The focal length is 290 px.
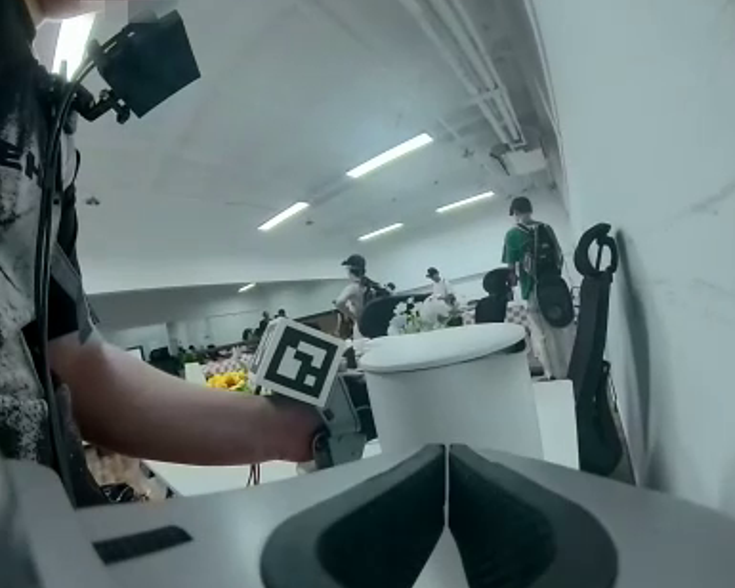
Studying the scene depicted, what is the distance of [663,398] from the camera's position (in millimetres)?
428

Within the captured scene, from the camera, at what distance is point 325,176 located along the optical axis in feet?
16.54

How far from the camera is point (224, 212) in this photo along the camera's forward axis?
5351mm

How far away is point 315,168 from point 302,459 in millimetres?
5110

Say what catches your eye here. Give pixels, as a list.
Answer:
- kettle (447, 386)

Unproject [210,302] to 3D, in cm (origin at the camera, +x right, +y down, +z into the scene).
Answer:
(-288.1, 14.5, 526.0)

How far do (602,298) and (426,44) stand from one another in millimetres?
3212

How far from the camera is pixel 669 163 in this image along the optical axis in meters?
0.24

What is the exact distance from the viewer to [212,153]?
12.750 ft

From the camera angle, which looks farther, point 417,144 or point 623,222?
point 417,144

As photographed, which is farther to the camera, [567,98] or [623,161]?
[567,98]

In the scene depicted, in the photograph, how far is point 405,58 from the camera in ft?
8.62

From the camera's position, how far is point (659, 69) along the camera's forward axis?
179mm

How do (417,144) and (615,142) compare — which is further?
(417,144)

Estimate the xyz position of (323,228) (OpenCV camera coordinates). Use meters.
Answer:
(-0.909, -1.323, 5.918)

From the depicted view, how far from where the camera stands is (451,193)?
5.62m

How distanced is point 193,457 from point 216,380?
2.354 feet

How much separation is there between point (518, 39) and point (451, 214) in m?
3.69
